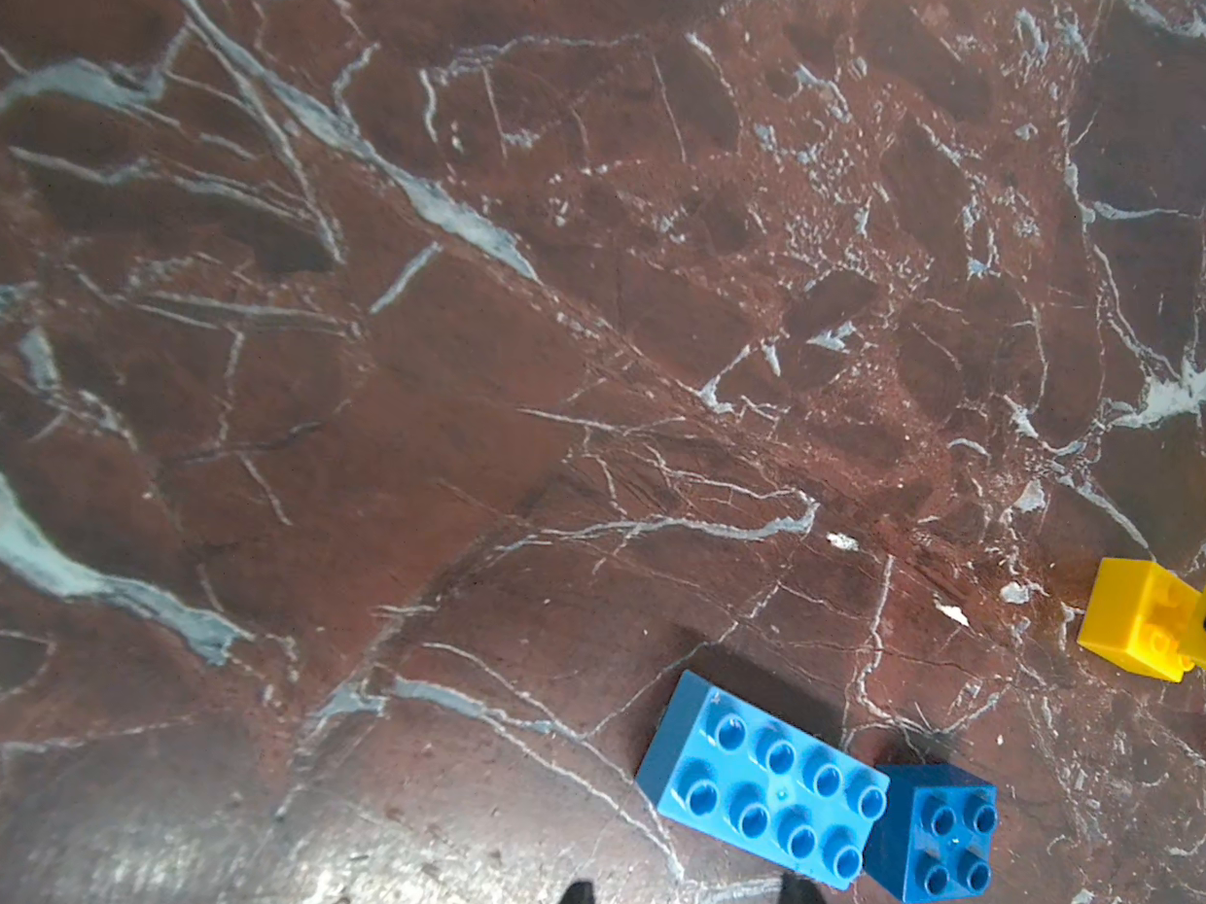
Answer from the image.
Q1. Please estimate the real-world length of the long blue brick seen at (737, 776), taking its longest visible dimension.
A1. 6.6 centimetres.

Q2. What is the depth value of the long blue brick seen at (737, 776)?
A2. 16.6 centimetres.

